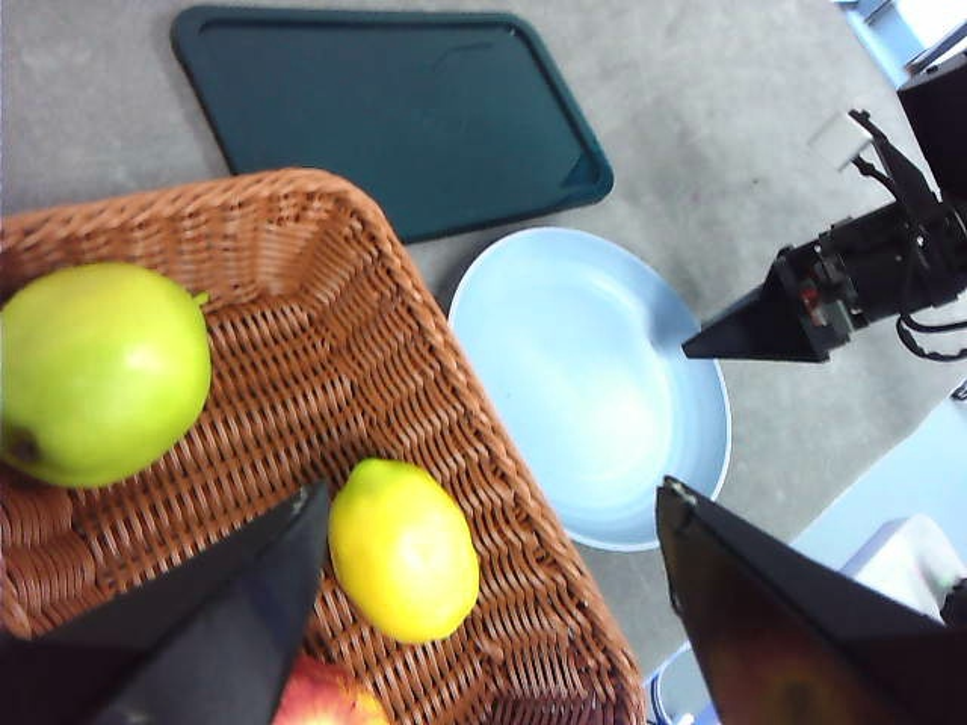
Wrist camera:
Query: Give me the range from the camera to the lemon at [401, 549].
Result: About 26.2cm.
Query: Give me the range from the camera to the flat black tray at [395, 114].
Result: About 44.0cm.
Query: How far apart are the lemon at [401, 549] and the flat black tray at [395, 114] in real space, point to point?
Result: Around 29.3cm.
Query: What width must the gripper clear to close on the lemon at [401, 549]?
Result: That'd be about 7.2cm.
